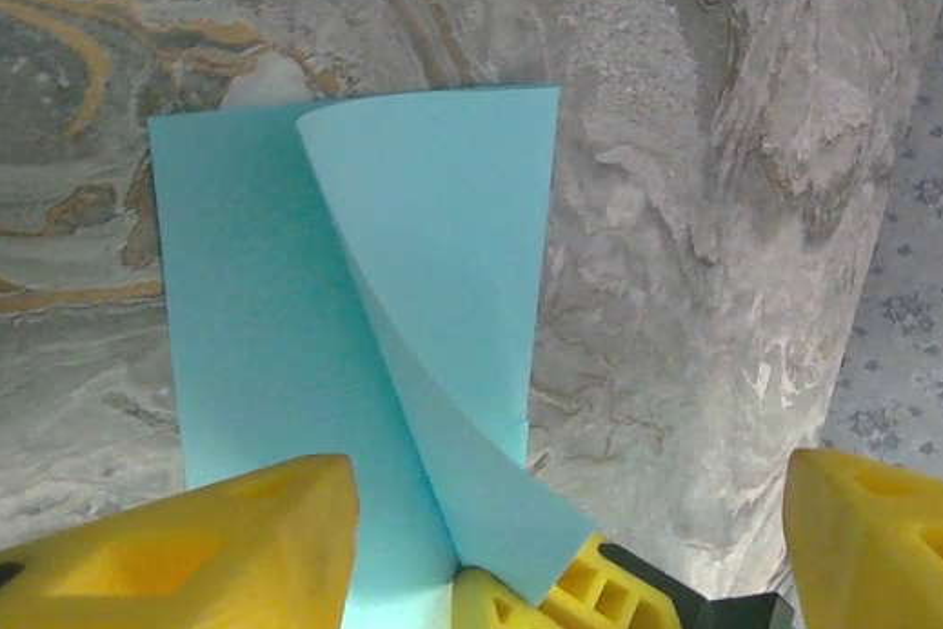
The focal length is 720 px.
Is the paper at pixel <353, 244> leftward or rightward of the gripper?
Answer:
Left, that's it.
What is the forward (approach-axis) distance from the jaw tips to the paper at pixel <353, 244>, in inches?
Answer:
Looks like 2.4 in.
